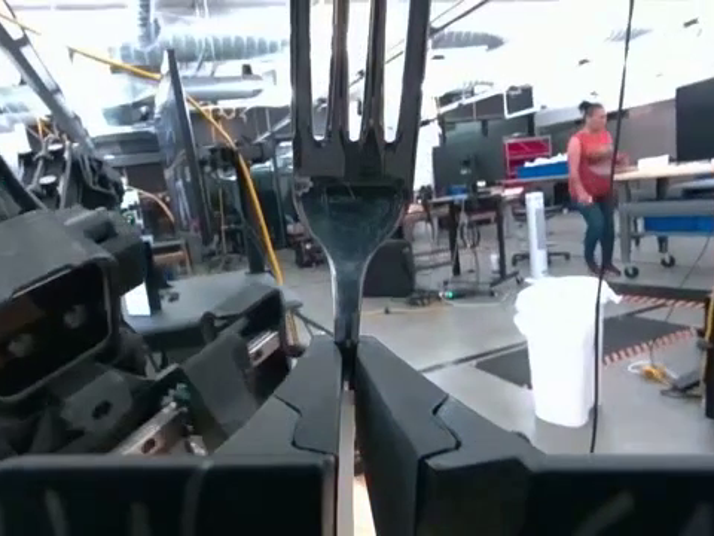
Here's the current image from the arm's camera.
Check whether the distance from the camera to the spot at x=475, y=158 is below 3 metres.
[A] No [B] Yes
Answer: A
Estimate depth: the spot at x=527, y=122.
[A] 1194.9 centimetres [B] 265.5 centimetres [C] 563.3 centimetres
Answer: C
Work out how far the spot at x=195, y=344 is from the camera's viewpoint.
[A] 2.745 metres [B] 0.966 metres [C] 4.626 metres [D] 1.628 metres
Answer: B
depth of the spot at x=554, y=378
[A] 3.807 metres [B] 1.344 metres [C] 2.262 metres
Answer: C
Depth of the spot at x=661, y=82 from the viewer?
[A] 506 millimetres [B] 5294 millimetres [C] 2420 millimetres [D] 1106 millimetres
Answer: B
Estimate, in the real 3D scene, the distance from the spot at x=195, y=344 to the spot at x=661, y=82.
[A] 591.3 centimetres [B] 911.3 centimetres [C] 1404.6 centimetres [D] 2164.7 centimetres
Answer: A
